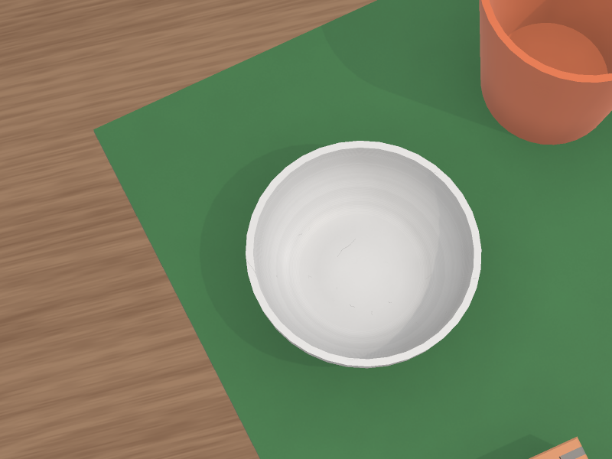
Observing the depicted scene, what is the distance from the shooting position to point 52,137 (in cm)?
169.0

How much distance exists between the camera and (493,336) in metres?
0.852

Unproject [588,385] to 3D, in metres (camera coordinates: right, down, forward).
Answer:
(0.116, 0.064, 0.847)

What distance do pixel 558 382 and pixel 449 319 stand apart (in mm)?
56

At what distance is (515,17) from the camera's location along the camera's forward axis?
0.879 meters

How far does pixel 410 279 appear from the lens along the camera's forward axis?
0.854 metres

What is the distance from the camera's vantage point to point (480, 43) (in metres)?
0.836

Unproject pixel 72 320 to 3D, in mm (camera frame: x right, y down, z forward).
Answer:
(-186, 73, 1643)

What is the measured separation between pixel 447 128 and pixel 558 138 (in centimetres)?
4.7

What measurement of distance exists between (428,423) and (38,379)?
83.1 cm

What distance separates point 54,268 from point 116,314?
0.207 ft

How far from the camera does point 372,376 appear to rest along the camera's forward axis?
84.5 centimetres

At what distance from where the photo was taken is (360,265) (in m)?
0.855

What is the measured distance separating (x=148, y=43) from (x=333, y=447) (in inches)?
36.48

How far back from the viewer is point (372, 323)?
2.780ft

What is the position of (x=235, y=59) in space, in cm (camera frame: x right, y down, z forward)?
(-5.9, -14.2, 171.7)

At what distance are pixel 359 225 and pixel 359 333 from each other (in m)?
0.047

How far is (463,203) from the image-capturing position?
0.835 m
